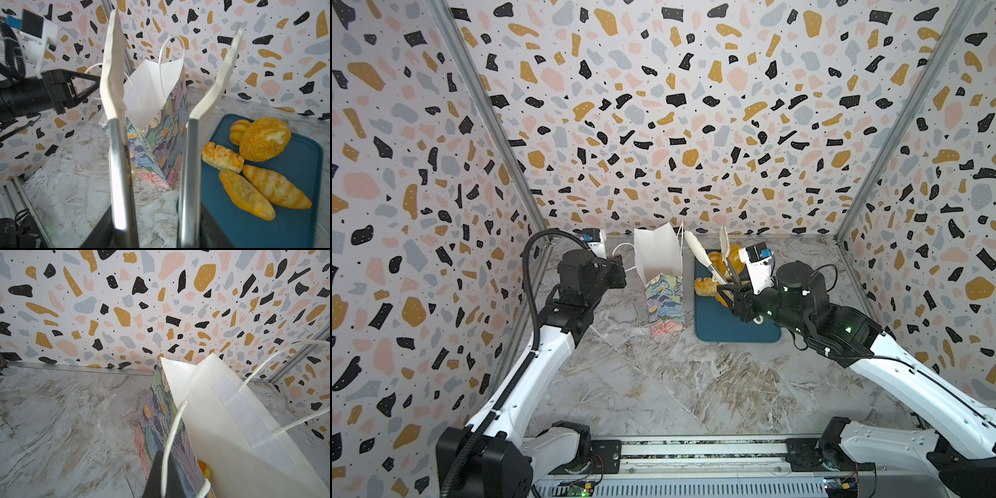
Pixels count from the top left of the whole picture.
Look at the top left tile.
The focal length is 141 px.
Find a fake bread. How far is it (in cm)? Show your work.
Pixel: (264, 140)
Endpoints: (239, 151), (288, 127)
Apparent span = sqrt((288 - 239)^2 + (151 - 127)^2) = 55 px
True span: about 13.9 cm
Distance from the camera = focal length * true span / apparent span = 141 * 13.9 / 55 = 35.6 cm
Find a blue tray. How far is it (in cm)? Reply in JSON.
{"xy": [284, 227], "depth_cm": 31.4}
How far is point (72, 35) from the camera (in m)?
0.596
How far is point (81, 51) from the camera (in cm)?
64.3
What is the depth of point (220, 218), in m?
0.348
